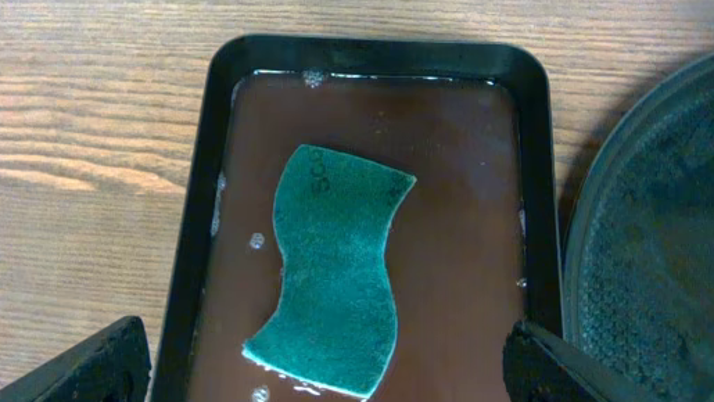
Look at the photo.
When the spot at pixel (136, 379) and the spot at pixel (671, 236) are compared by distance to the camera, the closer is the spot at pixel (136, 379).
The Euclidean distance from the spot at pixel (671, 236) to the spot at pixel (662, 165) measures 42 millimeters.
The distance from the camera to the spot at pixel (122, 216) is 265 millimeters.
